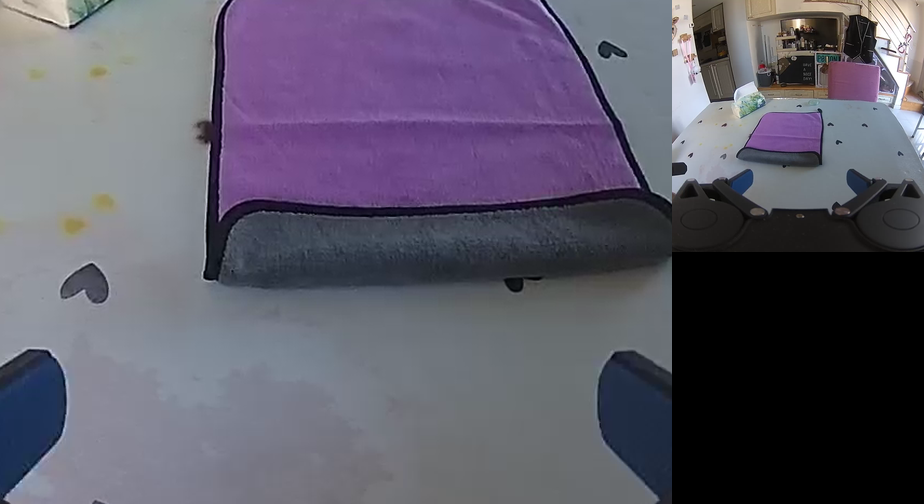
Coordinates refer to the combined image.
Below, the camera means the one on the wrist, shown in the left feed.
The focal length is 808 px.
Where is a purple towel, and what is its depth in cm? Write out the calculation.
Pixel: (409, 100)
Opposite edges: (202, 132), (622, 126)
Size in the image = √((622 - 202)² + (132 - 126)²) = 420 px
Physical size ≈ 30.7 cm
Depth = focal length × physical size / size in the image = 808 × 30.7 / 420 = 59.1 cm
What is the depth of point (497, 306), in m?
0.46
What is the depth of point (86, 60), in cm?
59.9
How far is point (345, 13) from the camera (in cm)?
65.9
